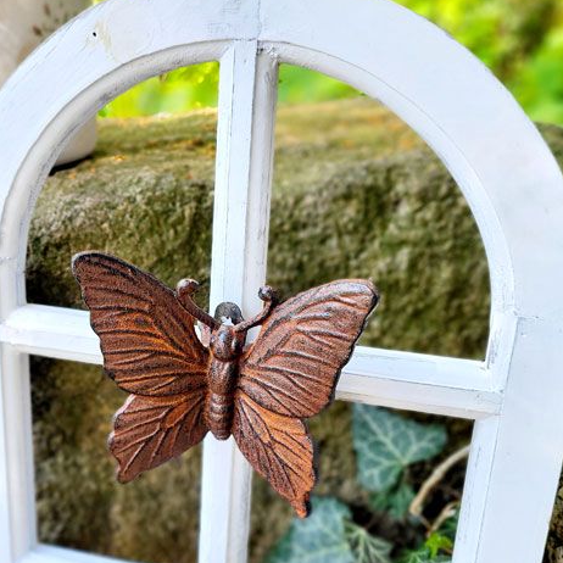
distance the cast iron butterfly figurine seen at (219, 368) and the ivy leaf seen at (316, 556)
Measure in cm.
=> approx. 20.7cm
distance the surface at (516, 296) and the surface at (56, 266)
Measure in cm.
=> approx. 21.5cm
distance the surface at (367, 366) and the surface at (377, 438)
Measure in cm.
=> approx. 14.6cm
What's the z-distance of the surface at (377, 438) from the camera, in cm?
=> approx. 60.3cm
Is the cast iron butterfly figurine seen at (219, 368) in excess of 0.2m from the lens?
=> yes
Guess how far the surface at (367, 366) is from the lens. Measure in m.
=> approx. 0.466m
